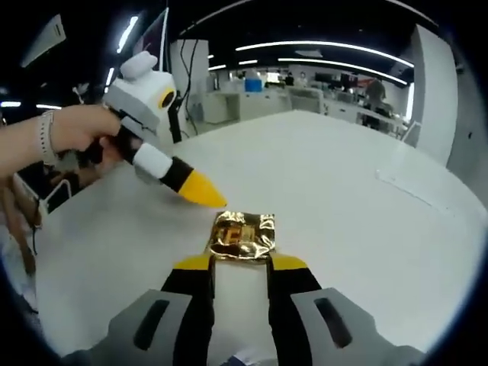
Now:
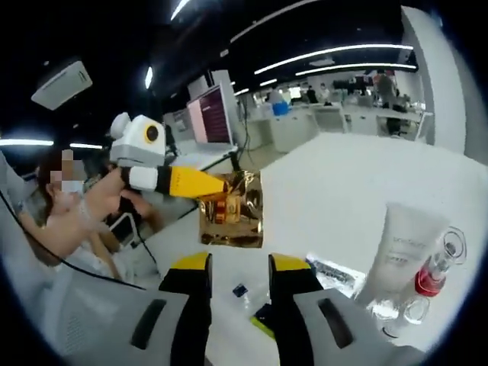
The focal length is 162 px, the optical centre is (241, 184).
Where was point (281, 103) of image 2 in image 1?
[255, 80]
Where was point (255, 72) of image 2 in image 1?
[236, 49]
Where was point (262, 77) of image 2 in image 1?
[243, 56]
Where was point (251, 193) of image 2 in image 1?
moved
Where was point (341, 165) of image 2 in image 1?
[326, 145]
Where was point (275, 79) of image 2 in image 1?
[256, 60]
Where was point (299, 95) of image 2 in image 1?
[276, 80]
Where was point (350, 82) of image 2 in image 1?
[332, 79]
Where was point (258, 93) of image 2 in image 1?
[234, 71]
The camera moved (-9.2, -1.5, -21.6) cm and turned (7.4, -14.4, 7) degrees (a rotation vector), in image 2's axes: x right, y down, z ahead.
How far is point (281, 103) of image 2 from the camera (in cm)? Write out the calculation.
Same point in image 1: (255, 80)
Lens distortion: too large to triangulate
Estimated depth ≈ 272.9 cm
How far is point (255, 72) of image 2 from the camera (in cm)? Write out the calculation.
Same point in image 1: (236, 49)
Lens distortion: too large to triangulate
Estimated depth ≈ 478.9 cm
